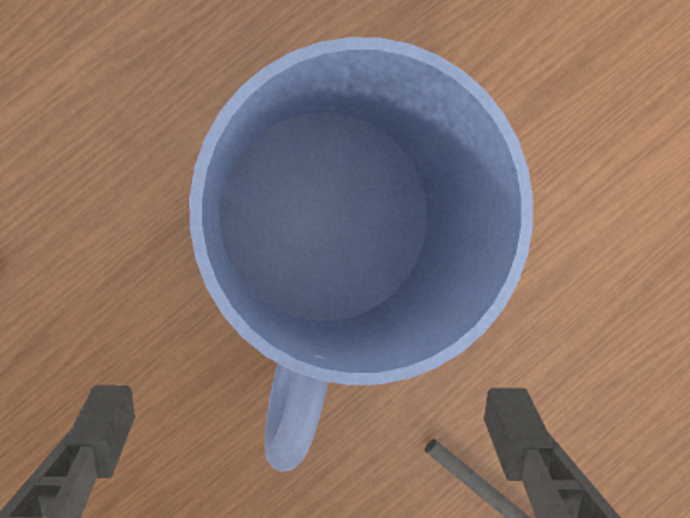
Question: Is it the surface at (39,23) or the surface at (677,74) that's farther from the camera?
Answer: That would be the surface at (677,74).

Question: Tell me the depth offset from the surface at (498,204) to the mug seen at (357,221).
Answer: 6.8 cm more distance.

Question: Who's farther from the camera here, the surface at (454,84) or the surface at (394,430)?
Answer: The surface at (394,430) is farther.

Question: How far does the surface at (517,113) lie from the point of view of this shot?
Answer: Roughly 25.7 cm from the viewpoint.

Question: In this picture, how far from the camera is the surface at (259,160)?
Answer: About 23.9 cm.

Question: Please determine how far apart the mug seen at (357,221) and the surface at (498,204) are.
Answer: The distance is about 7.7 cm.

